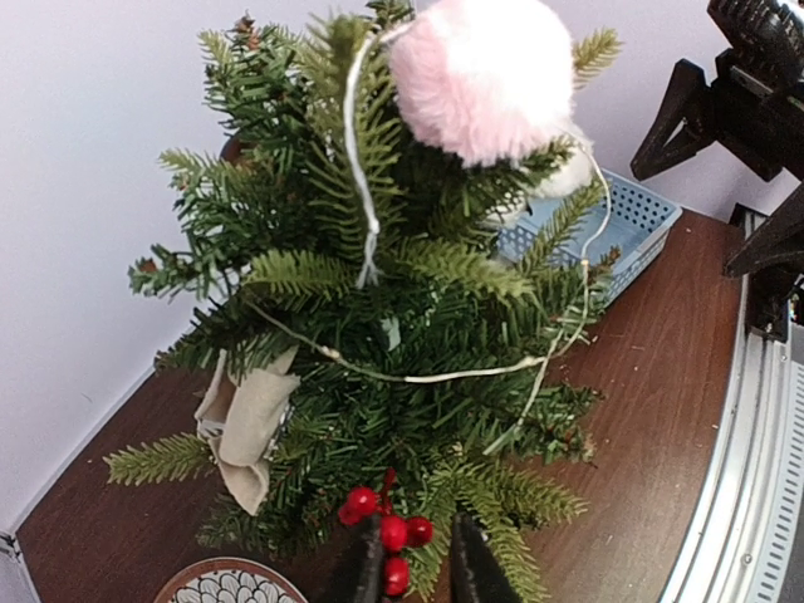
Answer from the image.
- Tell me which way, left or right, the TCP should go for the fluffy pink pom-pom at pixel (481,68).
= right
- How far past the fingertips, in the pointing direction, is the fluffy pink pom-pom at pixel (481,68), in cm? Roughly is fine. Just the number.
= 4
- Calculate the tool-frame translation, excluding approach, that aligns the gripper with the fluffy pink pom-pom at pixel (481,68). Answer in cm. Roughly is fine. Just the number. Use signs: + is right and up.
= 1, 10
